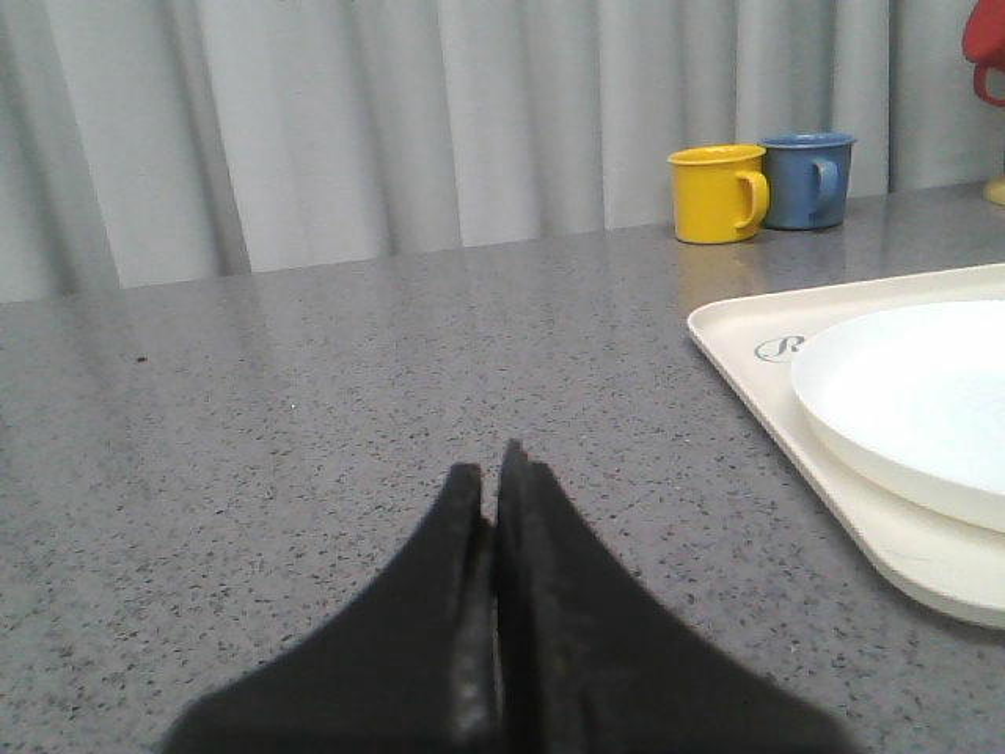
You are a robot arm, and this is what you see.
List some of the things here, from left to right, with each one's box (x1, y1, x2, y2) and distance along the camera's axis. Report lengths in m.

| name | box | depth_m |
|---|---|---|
| yellow mug | [667, 145, 769, 243] | 0.608 |
| beige tray | [688, 264, 1005, 628] | 0.234 |
| blue mug | [760, 132, 856, 229] | 0.610 |
| white plate | [791, 300, 1005, 531] | 0.332 |

